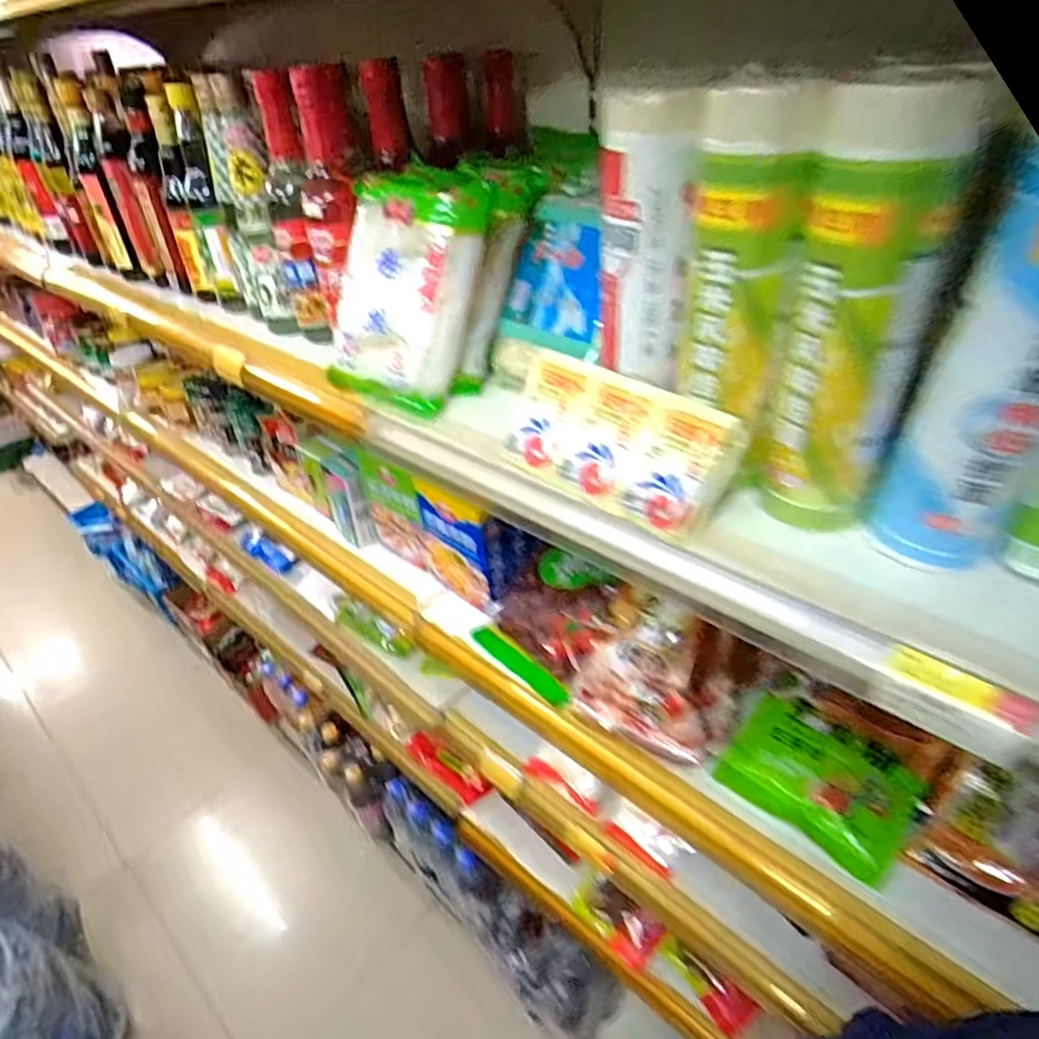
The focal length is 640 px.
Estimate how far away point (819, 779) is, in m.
0.529
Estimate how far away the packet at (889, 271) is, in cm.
35.6
